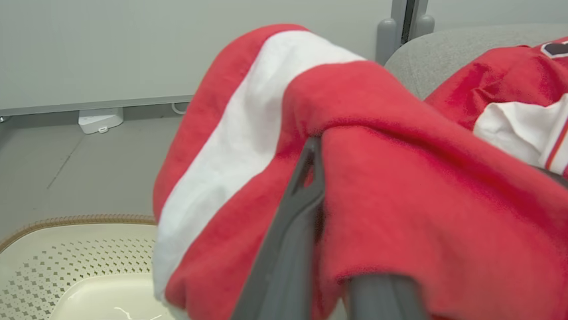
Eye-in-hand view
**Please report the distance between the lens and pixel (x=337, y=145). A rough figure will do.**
8 cm.

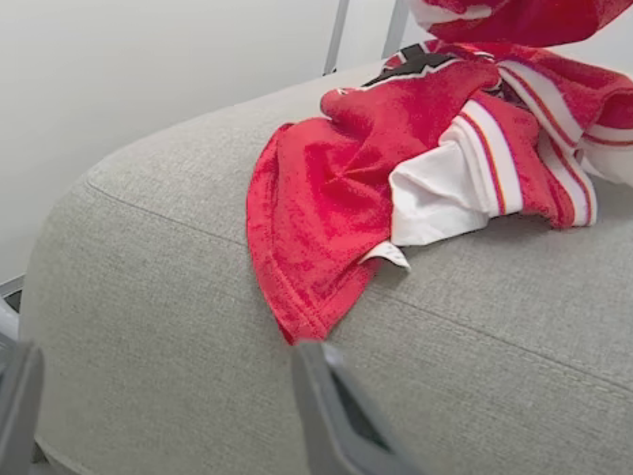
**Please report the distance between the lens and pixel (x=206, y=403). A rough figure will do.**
40 cm.

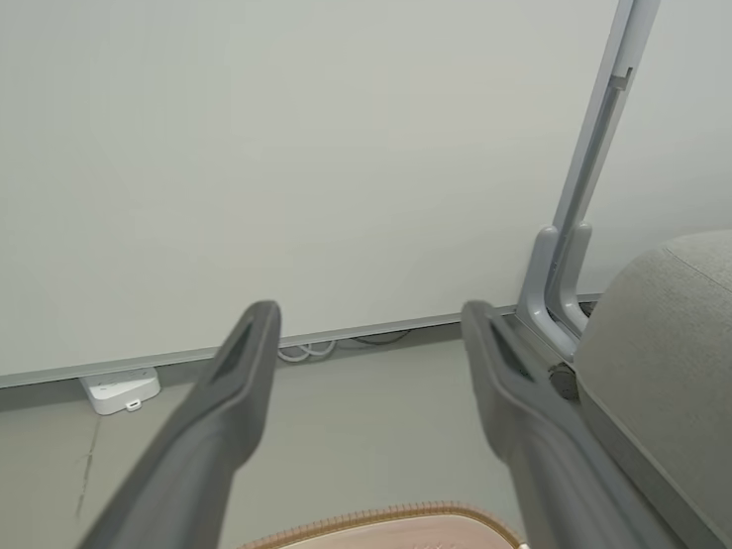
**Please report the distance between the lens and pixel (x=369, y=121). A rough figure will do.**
64 cm.

